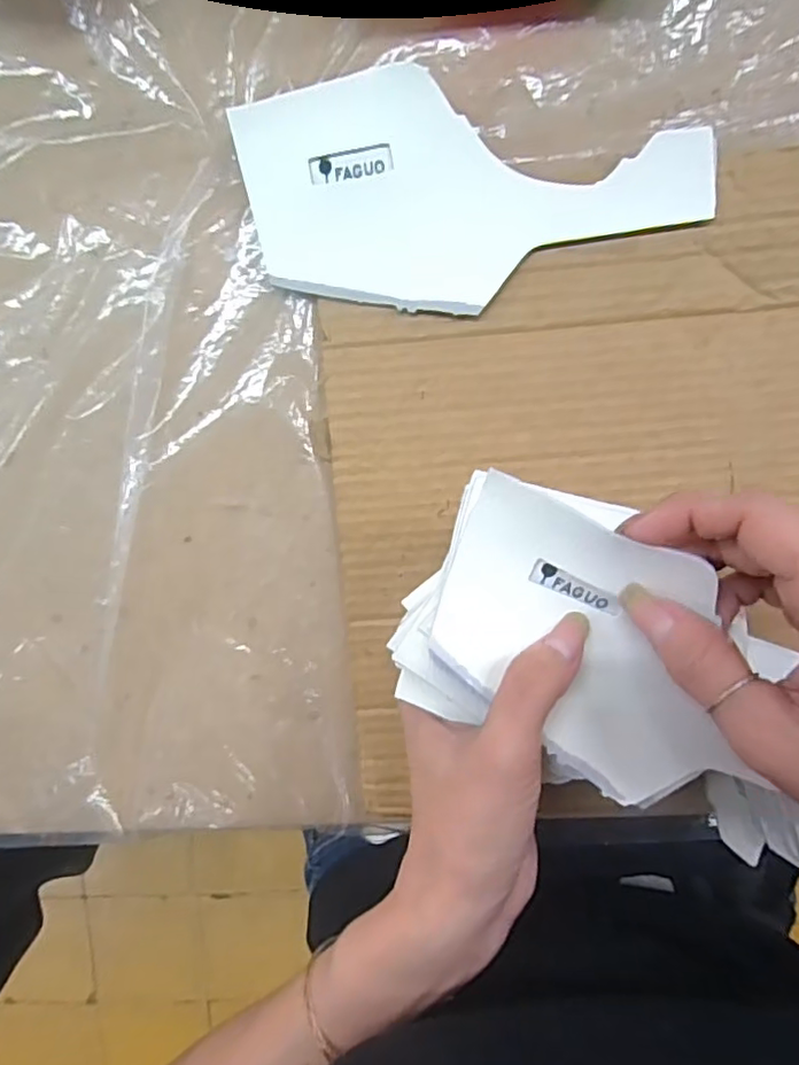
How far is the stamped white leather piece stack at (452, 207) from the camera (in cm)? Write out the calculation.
Endpoints: (239, 169), (717, 207)
Physical size ≈ 20.3 cm
Size in pixels = √((717 − 239)² + (207 − 169)²) = 480 px
Focal length ≈ 660 px
Distance = focal length × physical size / size in pixels = 660 × 20.3 / 480 = 27.9 cm
